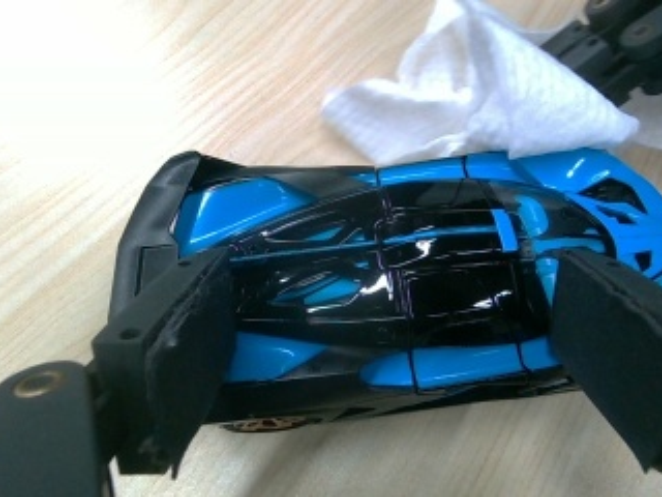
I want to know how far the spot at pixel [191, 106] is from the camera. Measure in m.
Its depth is about 0.177 metres.
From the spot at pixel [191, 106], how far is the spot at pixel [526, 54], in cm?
Around 12.2 centimetres.
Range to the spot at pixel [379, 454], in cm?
About 11.3 centimetres.
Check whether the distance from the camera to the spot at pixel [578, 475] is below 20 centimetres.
Yes.
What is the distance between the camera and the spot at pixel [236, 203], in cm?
10.5 centimetres.
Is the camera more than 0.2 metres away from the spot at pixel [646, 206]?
No.
